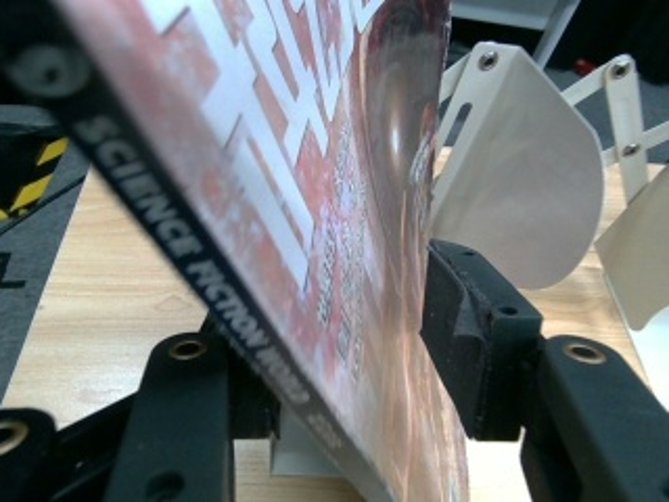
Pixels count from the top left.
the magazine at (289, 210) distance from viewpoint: 6.6cm
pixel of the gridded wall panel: not in frame
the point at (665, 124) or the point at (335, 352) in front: the point at (335, 352)
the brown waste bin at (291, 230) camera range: brown waste bin not found
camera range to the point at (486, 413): 8.3cm
